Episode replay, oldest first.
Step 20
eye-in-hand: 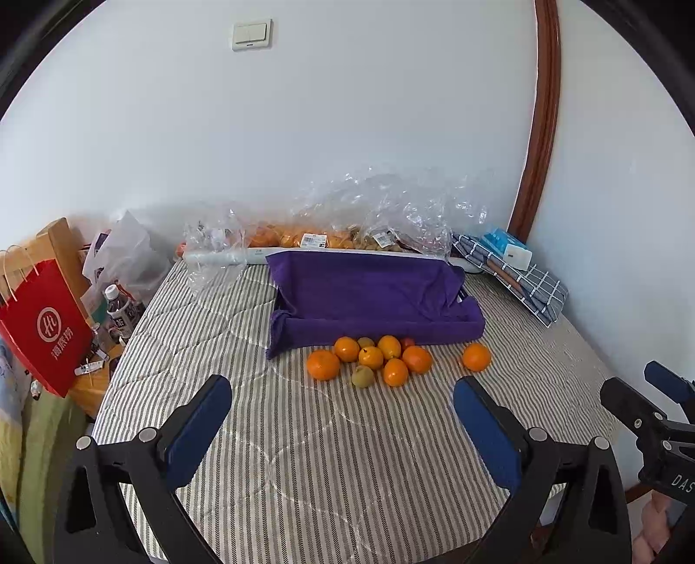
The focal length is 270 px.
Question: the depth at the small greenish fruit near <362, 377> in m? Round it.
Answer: 0.31 metres

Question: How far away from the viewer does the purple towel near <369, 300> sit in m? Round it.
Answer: 0.46 metres

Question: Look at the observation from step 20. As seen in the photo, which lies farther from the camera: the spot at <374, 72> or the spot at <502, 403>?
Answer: the spot at <374, 72>

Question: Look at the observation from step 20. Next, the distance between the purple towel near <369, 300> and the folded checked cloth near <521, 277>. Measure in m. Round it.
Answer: 0.34 metres

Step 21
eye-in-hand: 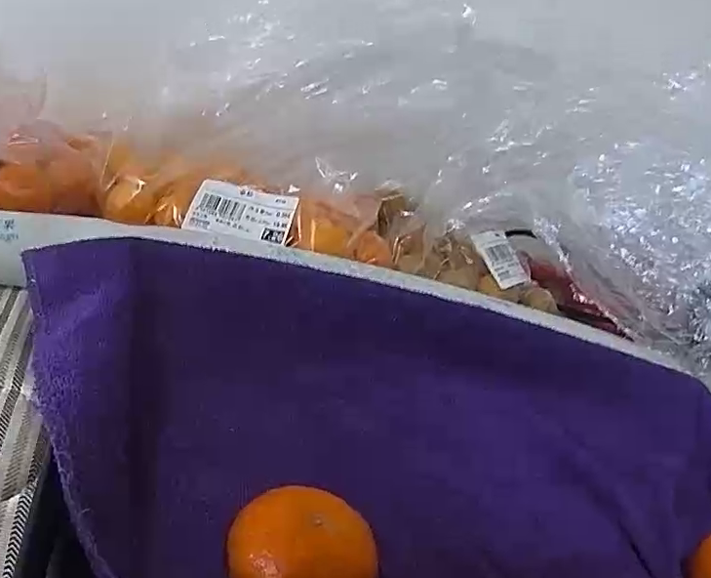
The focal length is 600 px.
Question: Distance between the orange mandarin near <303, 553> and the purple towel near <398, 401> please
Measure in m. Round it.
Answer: 0.12 metres

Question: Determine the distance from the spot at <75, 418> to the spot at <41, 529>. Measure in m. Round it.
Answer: 0.04 metres

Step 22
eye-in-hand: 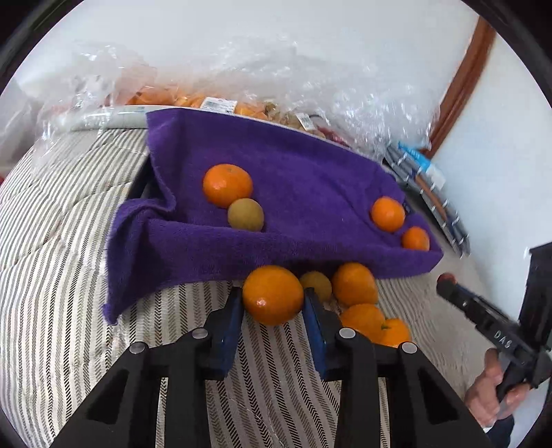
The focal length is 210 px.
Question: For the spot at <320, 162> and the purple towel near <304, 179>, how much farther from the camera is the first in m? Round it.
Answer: 0.04 metres

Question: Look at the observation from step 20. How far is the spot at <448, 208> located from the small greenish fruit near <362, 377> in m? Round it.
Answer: 0.41 metres

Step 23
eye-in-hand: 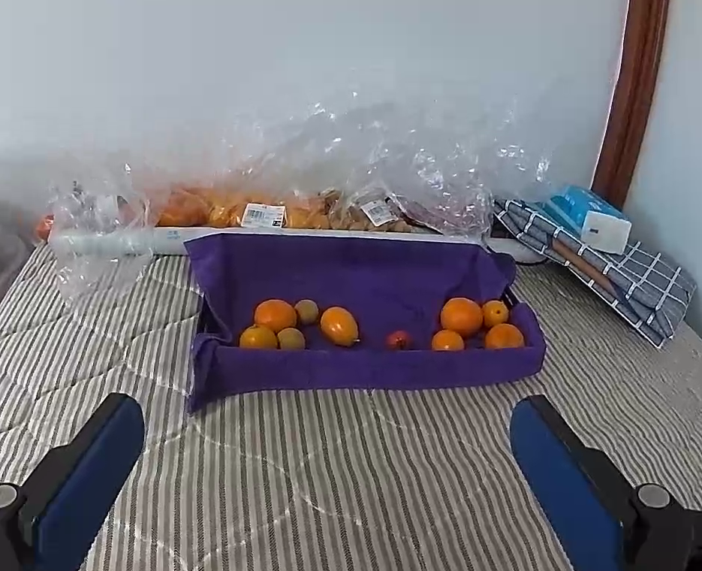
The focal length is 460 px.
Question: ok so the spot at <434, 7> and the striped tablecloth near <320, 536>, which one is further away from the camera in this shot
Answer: the spot at <434, 7>

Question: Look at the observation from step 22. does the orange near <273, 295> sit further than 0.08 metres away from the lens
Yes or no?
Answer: yes

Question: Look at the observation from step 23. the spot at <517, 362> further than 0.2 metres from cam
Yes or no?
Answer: yes

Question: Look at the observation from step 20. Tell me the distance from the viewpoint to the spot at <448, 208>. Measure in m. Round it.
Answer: 0.52 metres

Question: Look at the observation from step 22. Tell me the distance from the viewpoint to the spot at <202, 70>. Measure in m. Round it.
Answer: 0.28 metres

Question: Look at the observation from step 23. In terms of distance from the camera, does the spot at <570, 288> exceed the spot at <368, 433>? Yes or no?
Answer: yes

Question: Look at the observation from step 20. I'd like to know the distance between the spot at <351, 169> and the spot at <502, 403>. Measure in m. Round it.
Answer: 0.58 metres

